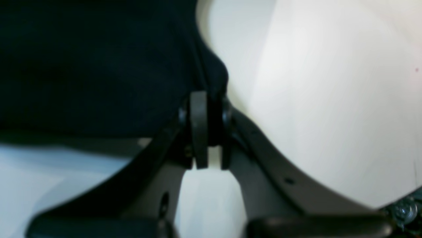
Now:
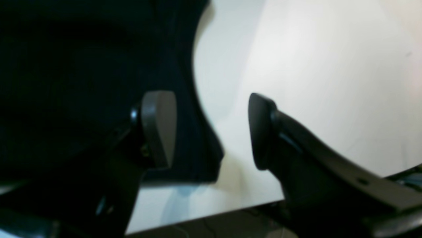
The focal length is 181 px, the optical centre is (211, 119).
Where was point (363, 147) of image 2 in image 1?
[376, 167]
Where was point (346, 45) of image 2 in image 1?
[357, 59]
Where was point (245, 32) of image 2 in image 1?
[251, 52]
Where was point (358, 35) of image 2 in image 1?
[369, 47]
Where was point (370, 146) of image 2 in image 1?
[384, 165]
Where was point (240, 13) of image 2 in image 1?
[246, 32]
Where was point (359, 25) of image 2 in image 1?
[370, 37]
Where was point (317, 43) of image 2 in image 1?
[327, 58]
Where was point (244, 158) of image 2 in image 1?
hidden
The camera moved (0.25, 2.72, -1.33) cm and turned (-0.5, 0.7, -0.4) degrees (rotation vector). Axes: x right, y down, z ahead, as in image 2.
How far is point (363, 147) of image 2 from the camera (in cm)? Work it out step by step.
In image 1: (376, 167)
Lens distortion: small
Corrected for the turn = (376, 167) rotated by (0.5, -0.7, 0.4) degrees = (371, 166)
Parallax in y = 166 - 147 = 19 px
Pixels from centre = 166 - 119 = 47 px
Depth = (focal length * move down - pixels from centre * move ahead) / parallax = (181 * 2.72 - 47 * (-1.33)) / 19 = (492.32 - (-62.51)) / 19 = 554.83 / 19 = 29.2 cm
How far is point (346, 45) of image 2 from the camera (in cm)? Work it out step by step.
In image 1: (357, 59)
Lens distortion: small
Corrected for the turn = (357, 59) rotated by (0.5, -0.7, 0.4) degrees = (354, 59)
Parallax in y = 59 - 45 = 14 px
Pixels from centre = 59 - 119 = -60 px
Depth = (focal length * move down - pixels from centre * move ahead) / parallax = (181 * 2.72 - (-60) * (-1.33)) / 14 = (492.32 - 79.8) / 14 = 412.52 / 14 = 29.5 cm
